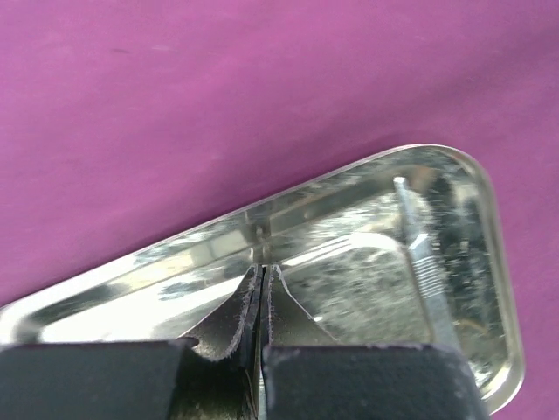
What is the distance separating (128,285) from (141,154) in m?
0.064

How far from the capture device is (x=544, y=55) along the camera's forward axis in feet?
0.415

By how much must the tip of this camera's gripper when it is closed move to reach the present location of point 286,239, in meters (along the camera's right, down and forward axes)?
(0.009, -0.013, 0.003)

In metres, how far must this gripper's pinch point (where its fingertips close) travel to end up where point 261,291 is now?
0.039

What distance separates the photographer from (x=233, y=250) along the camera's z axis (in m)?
0.152

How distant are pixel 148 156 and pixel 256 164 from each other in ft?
0.140

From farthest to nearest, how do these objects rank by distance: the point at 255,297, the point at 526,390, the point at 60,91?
the point at 526,390
the point at 60,91
the point at 255,297

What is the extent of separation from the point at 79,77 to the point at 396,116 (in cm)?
12.0

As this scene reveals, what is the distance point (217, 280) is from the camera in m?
0.158

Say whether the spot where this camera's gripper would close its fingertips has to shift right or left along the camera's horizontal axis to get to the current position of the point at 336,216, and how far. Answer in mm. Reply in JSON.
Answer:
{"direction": "right", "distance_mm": 30}

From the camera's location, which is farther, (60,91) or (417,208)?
(417,208)

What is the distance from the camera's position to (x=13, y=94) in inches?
4.90

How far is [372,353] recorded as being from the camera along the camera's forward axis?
3.3 cm

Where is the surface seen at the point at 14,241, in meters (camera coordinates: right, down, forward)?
(-0.118, 0.013, 0.147)

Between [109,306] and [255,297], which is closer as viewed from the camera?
[255,297]

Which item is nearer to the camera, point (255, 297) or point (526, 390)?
point (255, 297)

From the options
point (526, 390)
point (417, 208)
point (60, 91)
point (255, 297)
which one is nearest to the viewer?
point (255, 297)

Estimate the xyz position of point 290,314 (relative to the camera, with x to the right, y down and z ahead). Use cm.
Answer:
(0.1, 2.7, 9.1)

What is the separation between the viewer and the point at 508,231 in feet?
0.507

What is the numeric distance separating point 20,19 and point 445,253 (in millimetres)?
189

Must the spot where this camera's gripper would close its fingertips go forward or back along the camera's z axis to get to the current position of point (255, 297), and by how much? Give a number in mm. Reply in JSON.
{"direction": "back", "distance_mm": 44}

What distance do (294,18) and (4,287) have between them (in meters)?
0.172

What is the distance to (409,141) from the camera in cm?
13.6

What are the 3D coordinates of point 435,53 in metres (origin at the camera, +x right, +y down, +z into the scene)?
(0.055, -0.059, 0.125)

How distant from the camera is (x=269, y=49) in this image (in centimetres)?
12.2

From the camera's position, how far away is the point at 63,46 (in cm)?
11.9

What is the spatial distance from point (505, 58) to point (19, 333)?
246mm
